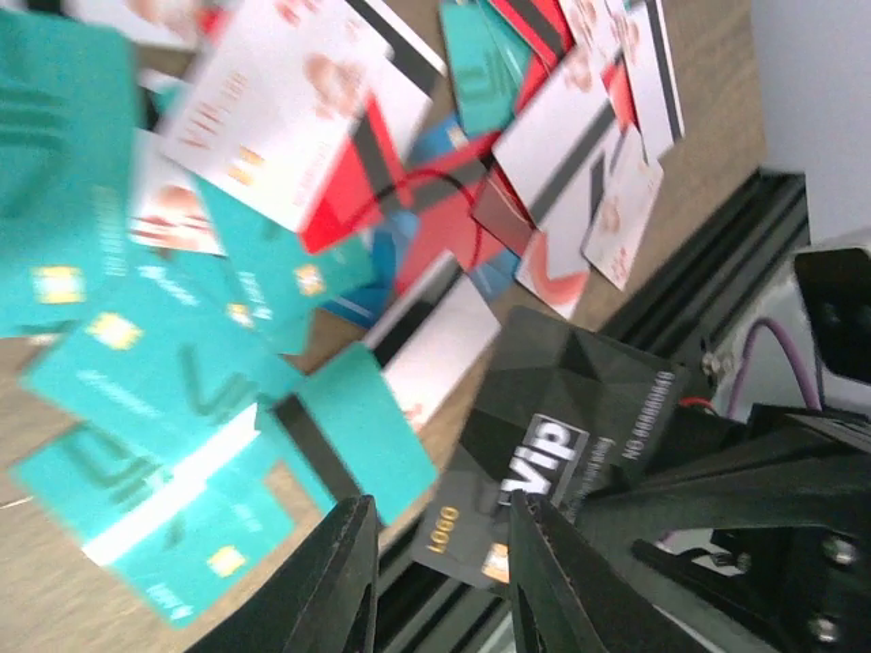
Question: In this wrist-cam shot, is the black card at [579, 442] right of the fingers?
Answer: yes

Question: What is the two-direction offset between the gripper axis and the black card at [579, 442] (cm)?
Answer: 3.9 to the right / 2.3 down

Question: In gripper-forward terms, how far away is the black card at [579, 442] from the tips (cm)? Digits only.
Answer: 5.5

